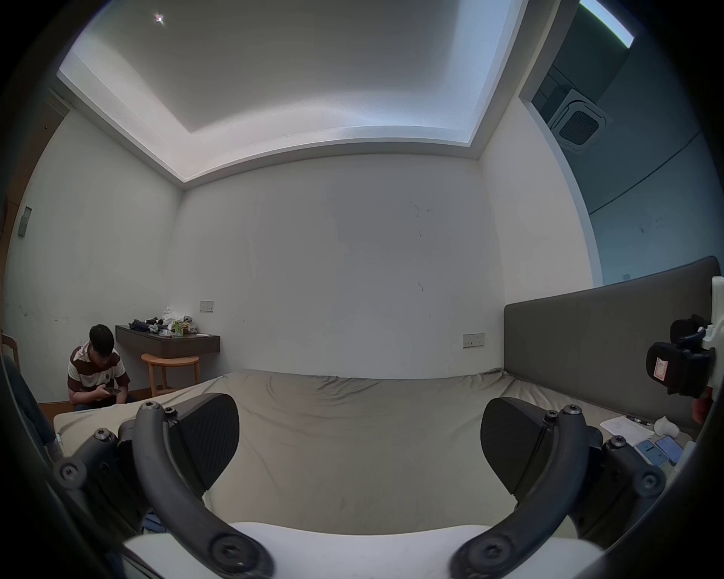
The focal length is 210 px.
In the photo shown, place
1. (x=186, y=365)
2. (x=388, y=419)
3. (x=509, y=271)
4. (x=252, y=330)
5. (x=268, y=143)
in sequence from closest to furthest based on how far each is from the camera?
(x=388, y=419), (x=186, y=365), (x=509, y=271), (x=252, y=330), (x=268, y=143)

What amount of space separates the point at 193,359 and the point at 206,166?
2.14 meters

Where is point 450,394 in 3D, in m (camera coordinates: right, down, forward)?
(0.484, 0.572, 1.036)

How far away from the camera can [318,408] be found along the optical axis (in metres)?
0.89

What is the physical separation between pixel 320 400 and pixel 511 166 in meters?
1.97

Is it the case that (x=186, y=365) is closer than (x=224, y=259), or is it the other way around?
(x=186, y=365)

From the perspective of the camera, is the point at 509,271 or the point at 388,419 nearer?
the point at 388,419

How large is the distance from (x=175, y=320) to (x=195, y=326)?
0.38 m

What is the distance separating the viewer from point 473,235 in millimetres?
1519

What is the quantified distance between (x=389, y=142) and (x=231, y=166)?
1.57m

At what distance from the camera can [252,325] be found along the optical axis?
1.54m

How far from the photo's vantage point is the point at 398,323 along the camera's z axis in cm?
146.9

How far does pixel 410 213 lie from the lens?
1.58 metres

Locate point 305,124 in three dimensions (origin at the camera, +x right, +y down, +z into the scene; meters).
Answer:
(-0.564, -1.649, 1.673)

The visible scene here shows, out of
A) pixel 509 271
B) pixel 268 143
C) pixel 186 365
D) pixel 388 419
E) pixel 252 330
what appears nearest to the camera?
pixel 388 419

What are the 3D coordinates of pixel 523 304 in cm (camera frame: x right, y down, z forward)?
(102.9, 8.8, 112.1)

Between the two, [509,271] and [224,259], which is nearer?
[509,271]

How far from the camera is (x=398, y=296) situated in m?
1.50

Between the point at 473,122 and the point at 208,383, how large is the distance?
3.04 m

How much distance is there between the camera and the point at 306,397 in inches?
40.02

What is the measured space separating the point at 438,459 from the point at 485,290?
4.256ft

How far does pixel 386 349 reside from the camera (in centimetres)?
144.9

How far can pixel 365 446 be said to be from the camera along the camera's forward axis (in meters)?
0.59
